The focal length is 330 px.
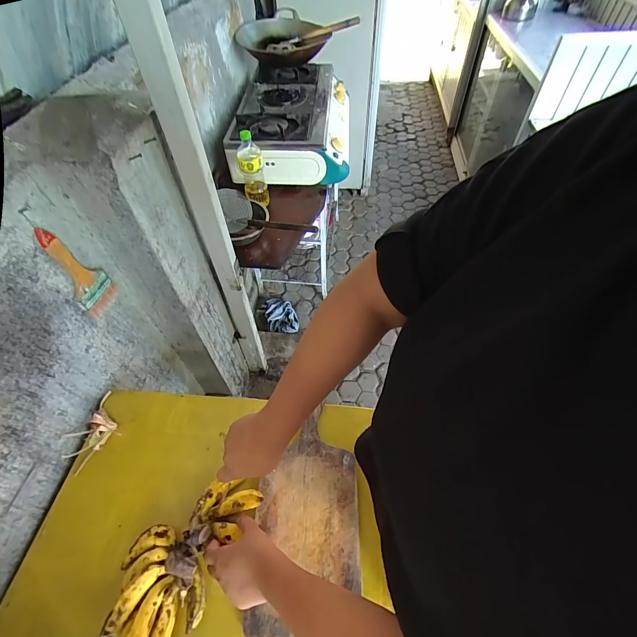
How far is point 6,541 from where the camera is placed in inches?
20.82

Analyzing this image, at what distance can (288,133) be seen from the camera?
1205 millimetres

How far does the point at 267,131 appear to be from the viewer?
46.58 inches

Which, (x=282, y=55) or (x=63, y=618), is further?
(x=282, y=55)

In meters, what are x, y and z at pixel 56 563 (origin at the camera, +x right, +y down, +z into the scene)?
(-0.429, 0.400, 0.537)

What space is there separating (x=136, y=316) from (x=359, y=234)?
71.55 inches

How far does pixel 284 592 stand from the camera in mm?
376

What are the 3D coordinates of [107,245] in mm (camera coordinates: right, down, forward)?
(-448, -154, 697)

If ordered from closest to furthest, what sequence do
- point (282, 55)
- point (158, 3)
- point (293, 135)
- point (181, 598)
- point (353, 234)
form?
1. point (181, 598)
2. point (158, 3)
3. point (293, 135)
4. point (282, 55)
5. point (353, 234)

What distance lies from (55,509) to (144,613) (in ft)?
0.921

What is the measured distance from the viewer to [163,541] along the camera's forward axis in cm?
50.8

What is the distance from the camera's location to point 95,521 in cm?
56.6

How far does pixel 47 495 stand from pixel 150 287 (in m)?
0.450

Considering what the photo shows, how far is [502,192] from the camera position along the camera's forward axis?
22.6 cm

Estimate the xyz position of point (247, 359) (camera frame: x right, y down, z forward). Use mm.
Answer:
(-312, 181, 1438)

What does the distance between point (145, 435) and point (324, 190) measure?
1004 millimetres

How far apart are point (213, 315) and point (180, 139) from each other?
0.525 meters

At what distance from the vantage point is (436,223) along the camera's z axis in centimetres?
28.2

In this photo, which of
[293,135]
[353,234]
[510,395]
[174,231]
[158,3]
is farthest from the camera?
[353,234]

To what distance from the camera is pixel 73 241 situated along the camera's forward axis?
63.4 cm

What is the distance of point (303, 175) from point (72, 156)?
0.817 m

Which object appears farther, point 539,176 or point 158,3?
point 158,3

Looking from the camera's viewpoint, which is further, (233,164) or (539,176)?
(233,164)
